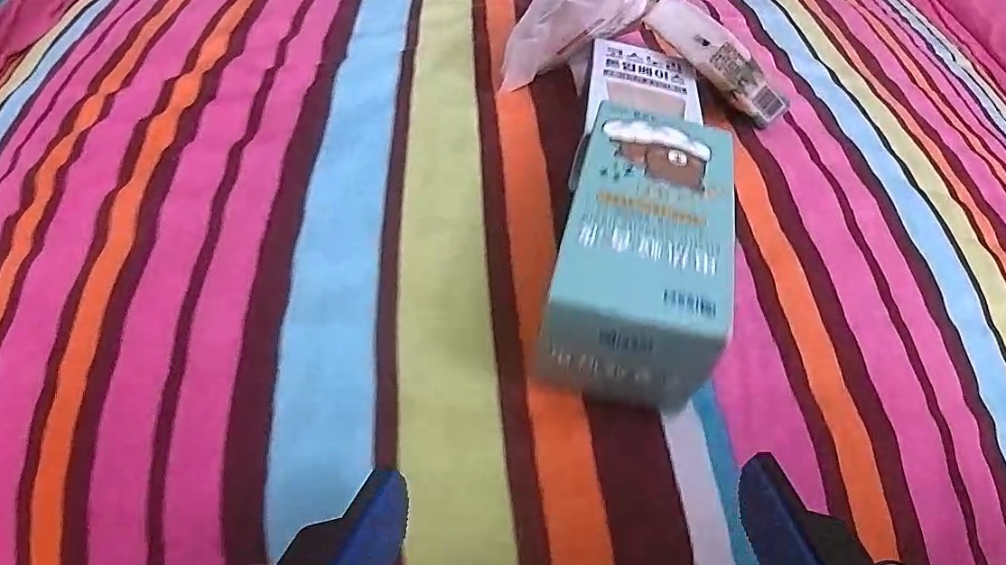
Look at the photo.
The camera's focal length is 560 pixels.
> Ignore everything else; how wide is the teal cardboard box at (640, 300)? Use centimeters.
~4.5 cm
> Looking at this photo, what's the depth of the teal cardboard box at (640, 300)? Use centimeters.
~13.2 cm
